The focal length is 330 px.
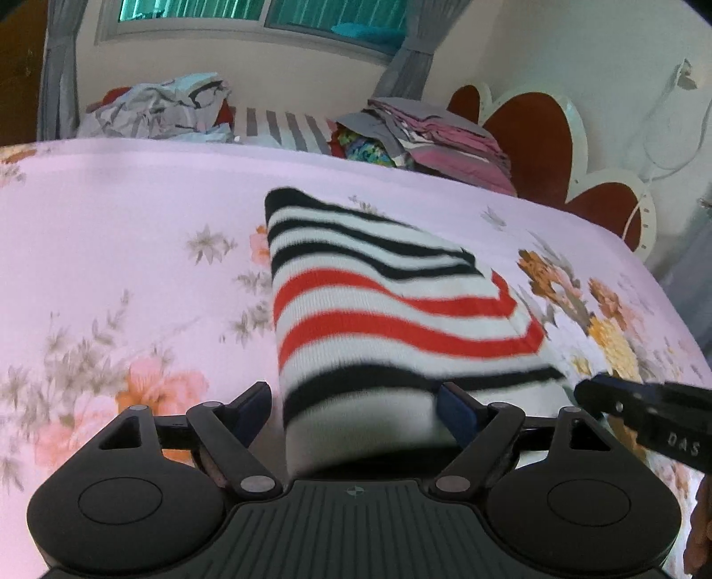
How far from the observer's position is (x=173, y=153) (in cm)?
34.4

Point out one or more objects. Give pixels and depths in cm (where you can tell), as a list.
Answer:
- small knitted garment (378, 312)
- pink floral bedsheet (111, 232): 23.0 cm

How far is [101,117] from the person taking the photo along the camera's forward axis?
685 millimetres

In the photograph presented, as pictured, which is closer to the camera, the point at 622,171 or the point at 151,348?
the point at 151,348

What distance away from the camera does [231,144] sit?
397mm

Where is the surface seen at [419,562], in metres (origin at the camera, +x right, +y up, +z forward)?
(0.010, -0.040, 0.041)

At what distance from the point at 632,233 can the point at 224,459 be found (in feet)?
4.02

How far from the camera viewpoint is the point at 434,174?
888 millimetres

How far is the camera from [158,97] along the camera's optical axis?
0.83 m

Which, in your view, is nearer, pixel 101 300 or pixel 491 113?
pixel 101 300

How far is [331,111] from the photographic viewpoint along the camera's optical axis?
151.3cm

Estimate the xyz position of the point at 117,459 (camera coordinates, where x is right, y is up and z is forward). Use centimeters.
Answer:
(-5.7, -3.6, 5.8)

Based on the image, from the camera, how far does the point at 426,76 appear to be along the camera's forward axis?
1.46 meters

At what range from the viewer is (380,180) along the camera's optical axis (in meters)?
0.44

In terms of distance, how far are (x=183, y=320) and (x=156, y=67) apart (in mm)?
1609

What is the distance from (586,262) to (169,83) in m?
1.45

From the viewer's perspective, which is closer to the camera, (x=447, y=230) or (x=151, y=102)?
(x=447, y=230)

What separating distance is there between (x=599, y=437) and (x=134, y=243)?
1.033 ft
